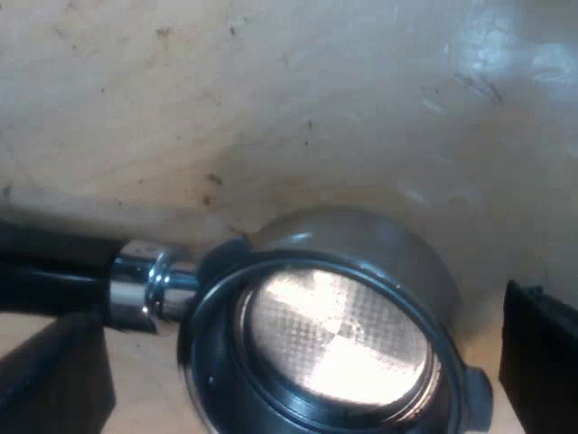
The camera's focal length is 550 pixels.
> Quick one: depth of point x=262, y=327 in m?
About 0.126m
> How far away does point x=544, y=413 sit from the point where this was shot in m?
About 0.094m
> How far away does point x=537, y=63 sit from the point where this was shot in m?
About 0.106m
